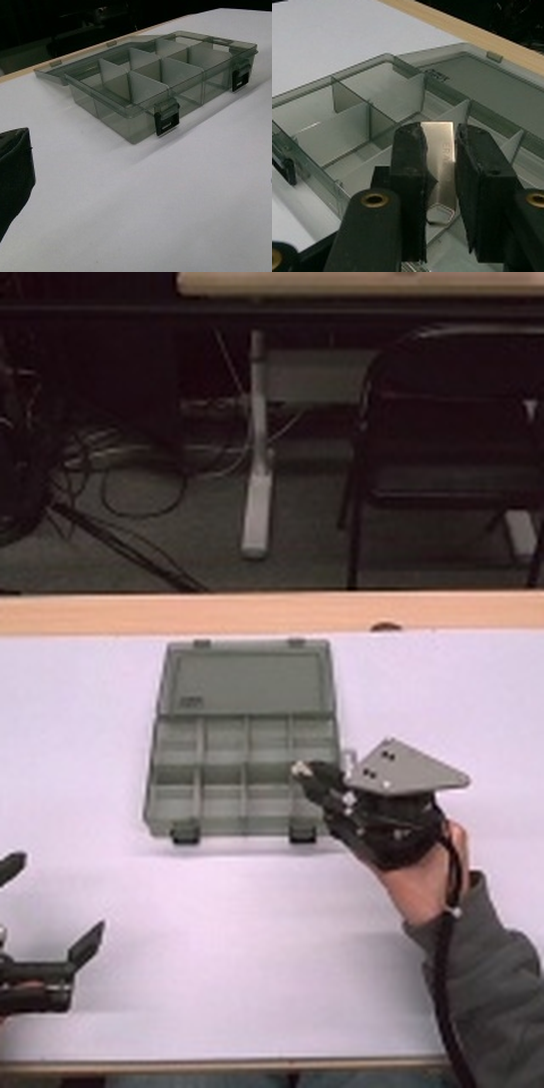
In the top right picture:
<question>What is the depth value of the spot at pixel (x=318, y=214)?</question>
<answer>Somewhere near 21.4 centimetres.</answer>
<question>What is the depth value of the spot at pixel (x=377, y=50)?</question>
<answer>Somewhere near 39.0 centimetres.</answer>
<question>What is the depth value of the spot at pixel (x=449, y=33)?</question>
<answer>Somewhere near 48.0 centimetres.</answer>
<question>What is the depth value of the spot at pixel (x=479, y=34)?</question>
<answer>Somewhere near 49.4 centimetres.</answer>
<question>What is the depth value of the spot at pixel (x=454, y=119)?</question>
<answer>Somewhere near 24.7 centimetres.</answer>
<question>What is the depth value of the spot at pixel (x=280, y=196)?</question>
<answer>Somewhere near 22.2 centimetres.</answer>
